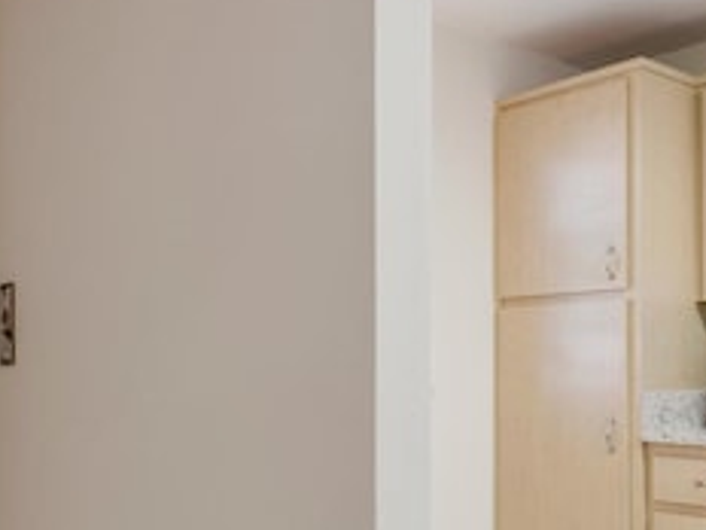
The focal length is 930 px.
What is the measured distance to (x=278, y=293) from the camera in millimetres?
1366

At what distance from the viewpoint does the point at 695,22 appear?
11.7 feet

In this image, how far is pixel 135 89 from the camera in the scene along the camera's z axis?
5.74 ft

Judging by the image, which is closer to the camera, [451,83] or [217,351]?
[217,351]

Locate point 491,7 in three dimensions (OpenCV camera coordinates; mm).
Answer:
(465, -856, 3369)

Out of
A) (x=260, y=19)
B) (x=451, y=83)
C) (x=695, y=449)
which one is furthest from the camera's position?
(x=451, y=83)

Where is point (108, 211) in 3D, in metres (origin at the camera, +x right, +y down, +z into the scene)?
(-0.47, -0.10, 1.80)

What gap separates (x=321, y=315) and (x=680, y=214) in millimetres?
2417

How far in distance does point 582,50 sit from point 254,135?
2.68 metres

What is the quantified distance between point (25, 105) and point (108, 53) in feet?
1.38

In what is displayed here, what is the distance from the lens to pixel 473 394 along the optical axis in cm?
350

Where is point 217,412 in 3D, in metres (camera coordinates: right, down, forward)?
(-0.22, 0.24, 1.46)

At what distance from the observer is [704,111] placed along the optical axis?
3.45 metres

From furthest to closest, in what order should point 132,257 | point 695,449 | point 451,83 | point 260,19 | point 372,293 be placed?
point 451,83
point 695,449
point 132,257
point 260,19
point 372,293

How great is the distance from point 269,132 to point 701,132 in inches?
97.4

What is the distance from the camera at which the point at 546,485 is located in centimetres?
334

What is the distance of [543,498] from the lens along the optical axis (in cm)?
334

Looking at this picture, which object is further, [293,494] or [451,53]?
[451,53]

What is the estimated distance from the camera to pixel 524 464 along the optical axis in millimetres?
3426

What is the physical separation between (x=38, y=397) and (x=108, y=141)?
61 centimetres

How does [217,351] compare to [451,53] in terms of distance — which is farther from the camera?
[451,53]

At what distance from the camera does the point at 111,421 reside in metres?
1.74

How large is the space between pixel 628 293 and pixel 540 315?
37 centimetres
